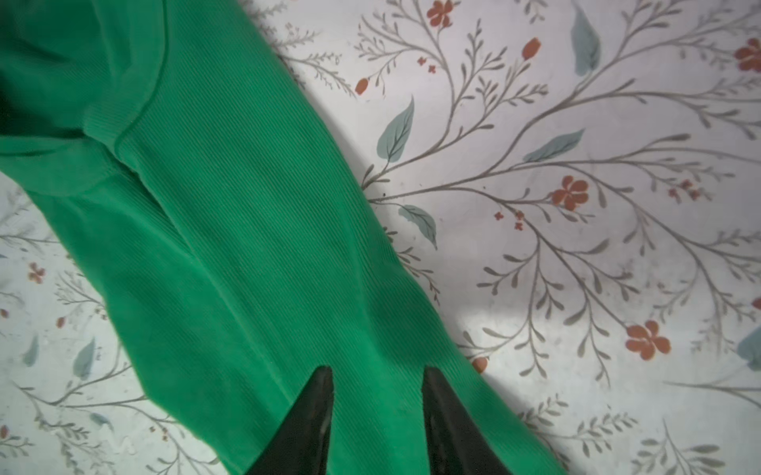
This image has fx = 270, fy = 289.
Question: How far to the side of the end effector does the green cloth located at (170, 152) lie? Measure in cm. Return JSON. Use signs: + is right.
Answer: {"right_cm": -10.2}

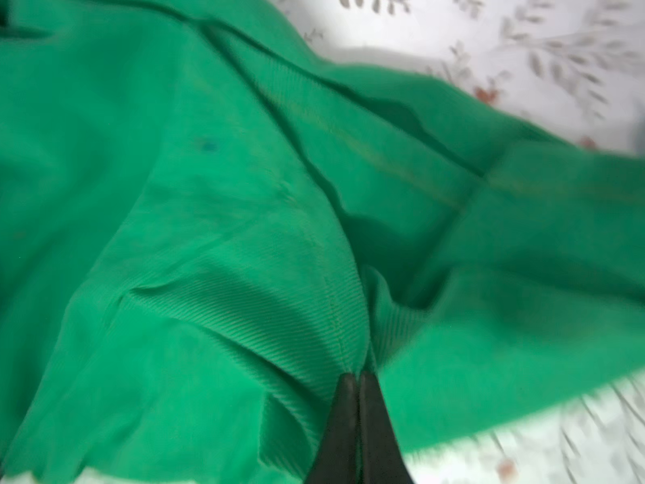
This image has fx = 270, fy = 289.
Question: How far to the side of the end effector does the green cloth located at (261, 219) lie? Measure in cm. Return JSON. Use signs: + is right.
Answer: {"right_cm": -4.4}

